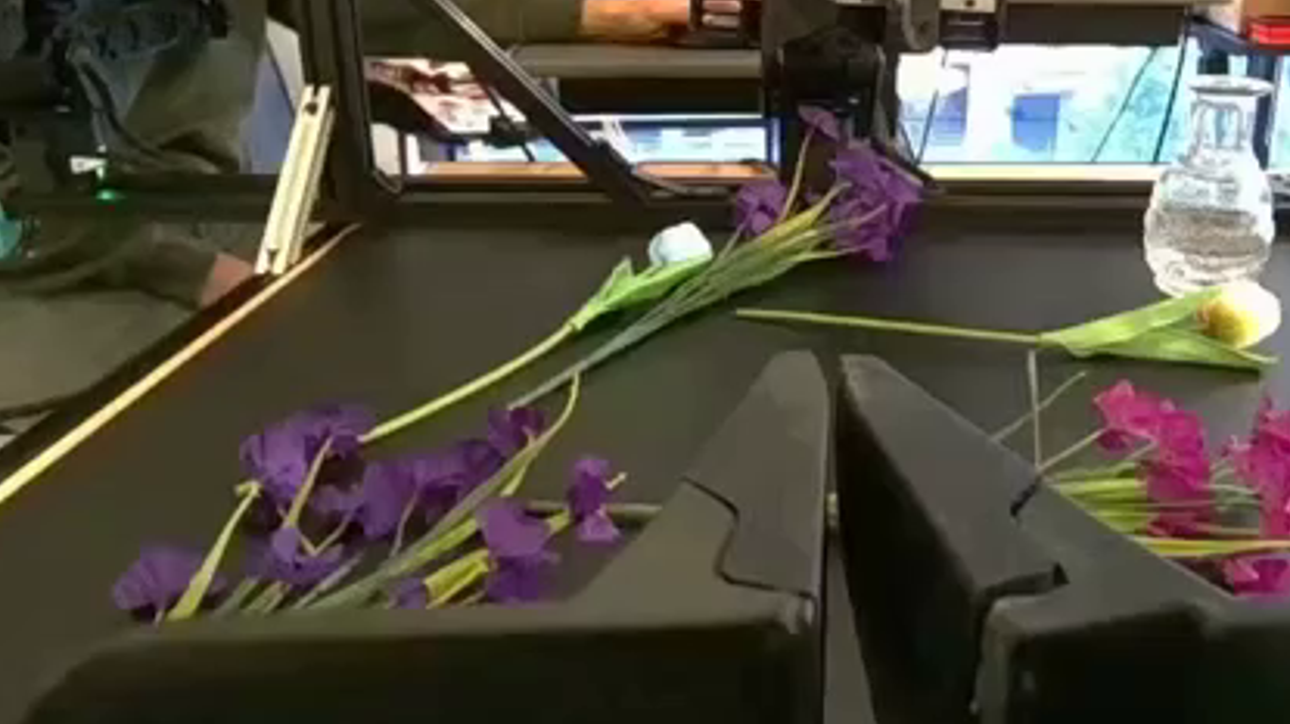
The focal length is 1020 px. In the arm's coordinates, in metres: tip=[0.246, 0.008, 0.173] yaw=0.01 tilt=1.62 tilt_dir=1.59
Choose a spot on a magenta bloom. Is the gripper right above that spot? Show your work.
Magenta bloom: at (1272, 480)
Spot straight below the gripper: below the image
Error right in the image: about 0.185 m
Error up in the image: about 0.235 m
Image right, in the arm's axes = (cos(yaw), sin(yaw)) = (cos(0.01), sin(0.01)) = (1.000, 0.010)
Image up, in the arm's axes = (-sin(yaw), cos(yaw)) = (-0.010, 1.000)
Move = error right * image right + error up * image up = 0.185 * (1.000, 0.010) + 0.235 * (-0.010, 1.000) = (0.183, 0.237) m
Goal = tip + move = (0.246, 0.008) + (0.183, 0.237) = (0.429, 0.245) m
Distance to move = sqrt(0.183^2 + 0.237^2) = 0.299 m
Lined up (within 0.02 m)? 0.299 >= 0.02, so no
